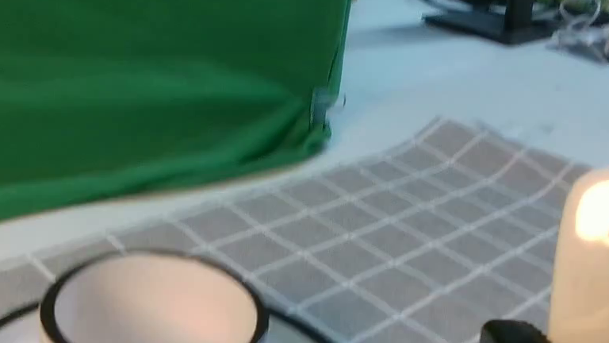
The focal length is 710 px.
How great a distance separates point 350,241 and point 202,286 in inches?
9.05

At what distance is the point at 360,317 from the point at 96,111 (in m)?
0.210

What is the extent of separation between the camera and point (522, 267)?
0.500 meters

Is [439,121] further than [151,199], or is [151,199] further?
[439,121]

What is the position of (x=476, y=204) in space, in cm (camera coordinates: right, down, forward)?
(14.0, 2.7, 58.2)

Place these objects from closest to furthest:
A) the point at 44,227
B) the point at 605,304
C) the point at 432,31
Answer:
1. the point at 605,304
2. the point at 44,227
3. the point at 432,31

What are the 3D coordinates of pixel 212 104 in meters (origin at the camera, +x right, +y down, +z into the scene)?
(-0.068, -0.049, 0.525)

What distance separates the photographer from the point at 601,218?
3.81 inches

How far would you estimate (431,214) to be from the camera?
1.810 feet

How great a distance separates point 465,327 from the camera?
1.375 ft

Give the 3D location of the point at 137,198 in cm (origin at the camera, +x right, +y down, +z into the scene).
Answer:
(-11.5, 1.8, 49.0)

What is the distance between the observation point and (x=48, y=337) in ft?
0.724

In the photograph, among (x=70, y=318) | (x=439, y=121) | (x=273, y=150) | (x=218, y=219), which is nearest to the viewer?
(x=70, y=318)

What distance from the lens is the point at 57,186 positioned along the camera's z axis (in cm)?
45.3

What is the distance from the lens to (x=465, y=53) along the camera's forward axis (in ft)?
3.599

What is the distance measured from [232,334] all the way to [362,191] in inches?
12.80

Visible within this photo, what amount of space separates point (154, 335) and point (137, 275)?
0.078 ft

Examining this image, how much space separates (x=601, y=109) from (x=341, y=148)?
1.500 ft

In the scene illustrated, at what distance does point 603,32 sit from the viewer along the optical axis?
4.314 ft

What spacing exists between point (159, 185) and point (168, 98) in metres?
0.061

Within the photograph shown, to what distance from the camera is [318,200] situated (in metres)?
0.540

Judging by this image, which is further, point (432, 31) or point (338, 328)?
point (432, 31)

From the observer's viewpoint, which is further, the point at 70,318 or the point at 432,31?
the point at 432,31
